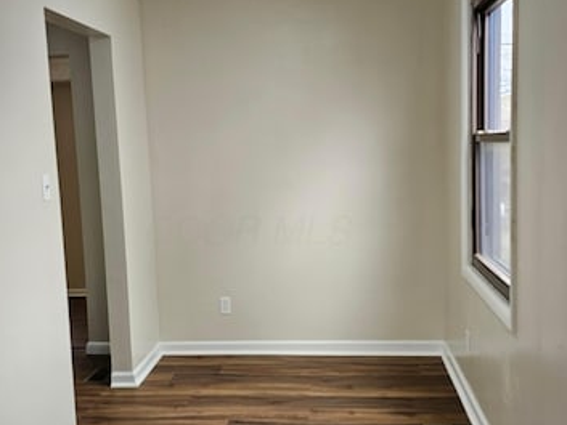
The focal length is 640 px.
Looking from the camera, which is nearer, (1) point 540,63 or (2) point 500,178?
(1) point 540,63

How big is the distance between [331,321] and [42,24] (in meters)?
2.62

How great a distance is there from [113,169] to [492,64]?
214cm

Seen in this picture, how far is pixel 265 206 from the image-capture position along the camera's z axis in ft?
14.1

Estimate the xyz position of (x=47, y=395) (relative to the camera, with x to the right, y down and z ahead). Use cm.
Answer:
(-103, 80, 275)

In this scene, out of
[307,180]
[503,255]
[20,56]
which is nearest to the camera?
[20,56]

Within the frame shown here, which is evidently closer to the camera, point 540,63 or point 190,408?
point 540,63

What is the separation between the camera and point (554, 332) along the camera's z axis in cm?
198

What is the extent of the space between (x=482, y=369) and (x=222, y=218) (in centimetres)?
198

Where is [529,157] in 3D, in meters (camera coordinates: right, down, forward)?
(0.84, -0.19, 2.27)

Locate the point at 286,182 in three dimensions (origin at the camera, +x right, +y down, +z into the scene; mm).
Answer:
(17, -201, 4280)

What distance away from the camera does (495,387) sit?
2812mm

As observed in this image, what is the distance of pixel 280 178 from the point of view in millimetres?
4282

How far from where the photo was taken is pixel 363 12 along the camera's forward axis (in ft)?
13.6

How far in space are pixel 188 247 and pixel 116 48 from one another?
1404 millimetres

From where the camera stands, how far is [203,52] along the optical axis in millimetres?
4233

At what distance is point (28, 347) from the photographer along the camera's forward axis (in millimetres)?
2585

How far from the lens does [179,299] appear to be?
14.6 feet

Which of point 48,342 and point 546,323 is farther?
point 48,342

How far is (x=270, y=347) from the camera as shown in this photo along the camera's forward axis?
442cm

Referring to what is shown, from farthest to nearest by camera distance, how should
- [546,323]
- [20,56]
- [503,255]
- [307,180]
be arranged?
1. [307,180]
2. [503,255]
3. [20,56]
4. [546,323]

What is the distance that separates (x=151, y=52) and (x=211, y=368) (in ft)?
6.95

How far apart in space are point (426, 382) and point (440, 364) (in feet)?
1.08
